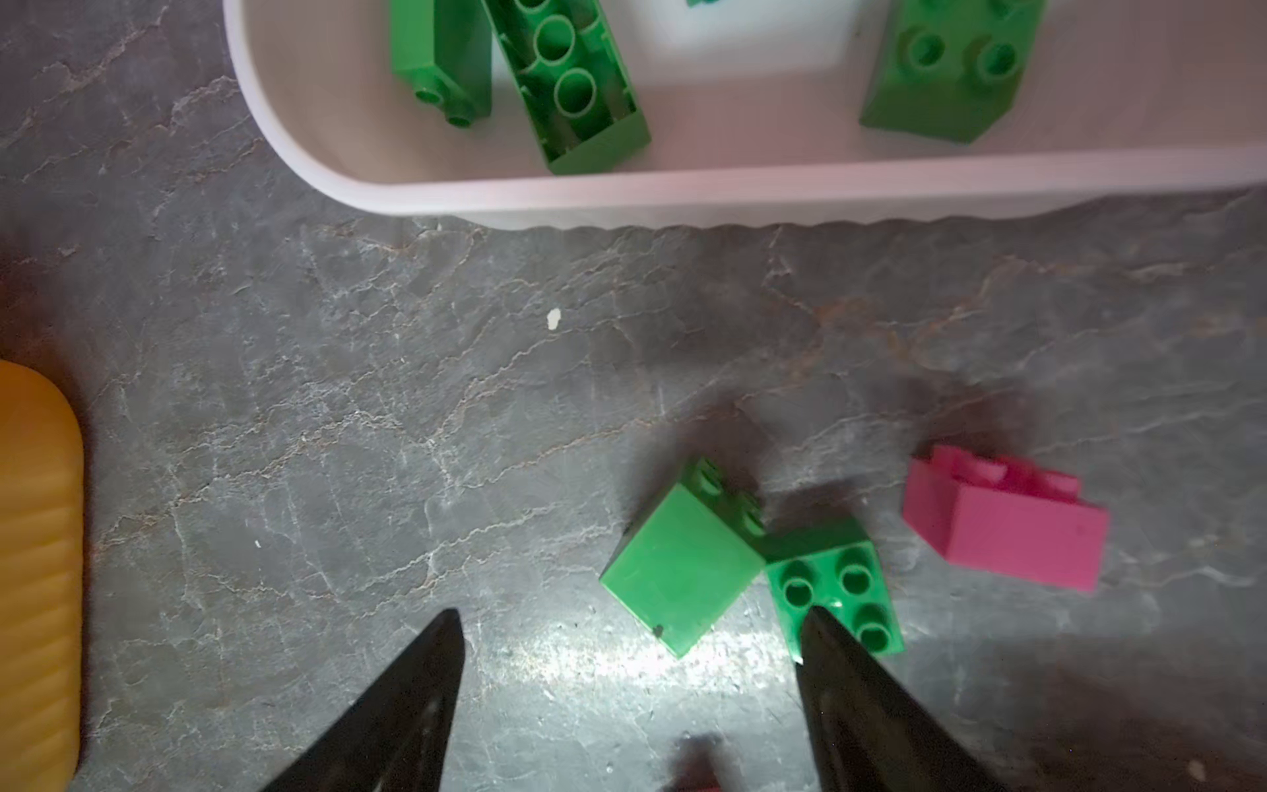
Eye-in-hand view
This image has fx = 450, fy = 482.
Query: Set the gripper width for the pink brick at column 1008, row 525: how wide is it in mm? Return JSON.
Result: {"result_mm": 29}
Query: Can you tell how far the studs-up green brick at column 833, row 583 is from the camera in mm? Return JSON.
Result: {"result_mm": 129}
Query: quick check: the pink brick at column 1008, row 525 or the counter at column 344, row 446 closer to cam? Return JSON.
Result: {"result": "pink brick"}
Query: For this image, determine the depth of the tipped green brick at column 682, row 558. Measure in mm. Return JSON.
Result: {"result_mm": 127}
Query: I'm wondering how far the studs-up green brick at column 833, row 583 is from the white bin at column 685, row 195. Measure in mm. Return JSON.
Result: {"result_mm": 110}
